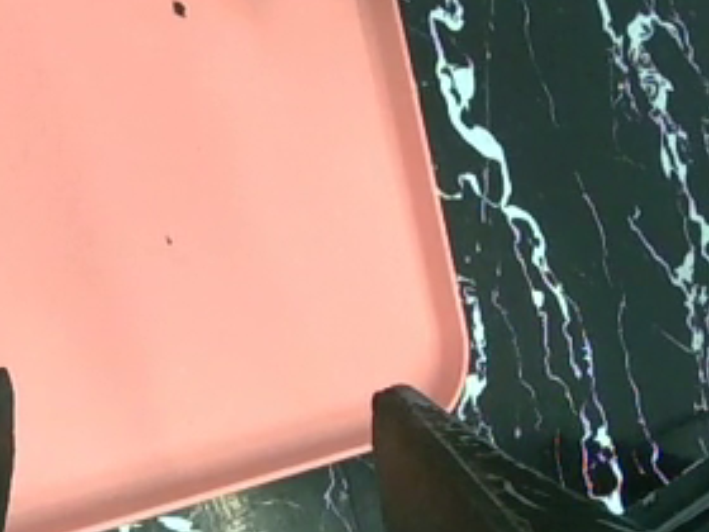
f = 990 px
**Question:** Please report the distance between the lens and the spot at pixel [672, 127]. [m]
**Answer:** 0.524 m

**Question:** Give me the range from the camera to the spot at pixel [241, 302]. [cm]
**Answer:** 33.9 cm

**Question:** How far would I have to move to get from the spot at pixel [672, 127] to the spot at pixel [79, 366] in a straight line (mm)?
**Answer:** 348 mm

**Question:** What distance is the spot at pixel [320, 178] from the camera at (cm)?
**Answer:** 37.0 cm

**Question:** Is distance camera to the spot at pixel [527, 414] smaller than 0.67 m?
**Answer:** yep

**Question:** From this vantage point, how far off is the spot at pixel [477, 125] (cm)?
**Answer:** 43.3 cm

